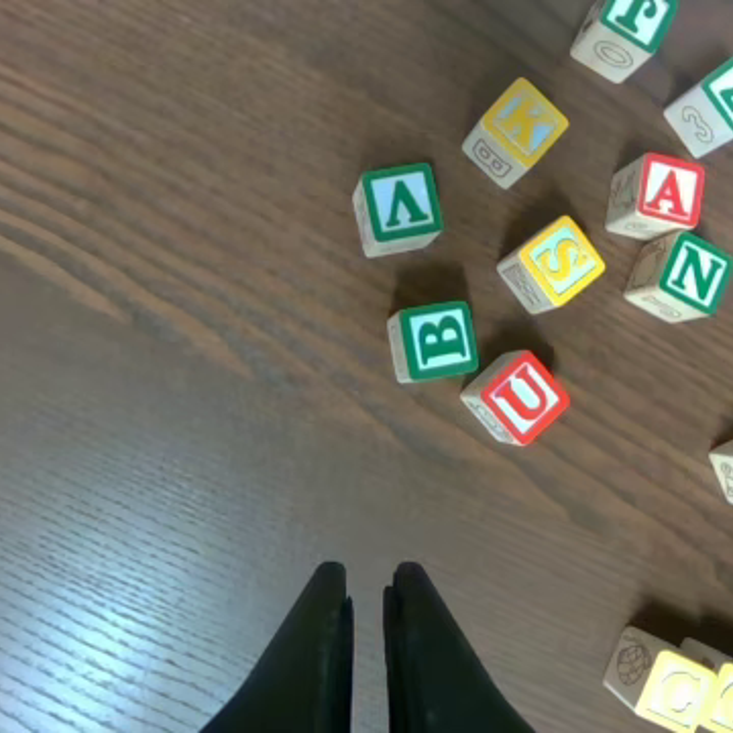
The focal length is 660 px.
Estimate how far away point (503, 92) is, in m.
0.316
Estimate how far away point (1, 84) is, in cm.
28.8
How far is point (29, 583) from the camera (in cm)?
28.0
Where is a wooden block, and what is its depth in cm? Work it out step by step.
Pixel: (518, 129)
Endpoints: (483, 168), (546, 99)
Apparent size = sqrt((546 - 483)**2 + (168 - 99)**2) = 93 px
Real size ~ 3.9 cm
Distance = focal length * real size / apparent size = 660 * 3.9 / 93 = 27.7 cm
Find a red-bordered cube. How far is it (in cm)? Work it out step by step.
Pixel: (514, 398)
Endpoints: (489, 368), (542, 428)
Apparent size = sqrt((542 - 489)**2 + (428 - 368)**2) = 80 px
Real size ~ 3.3 cm
Distance = focal length * real size / apparent size = 660 * 3.3 / 80 = 27.2 cm
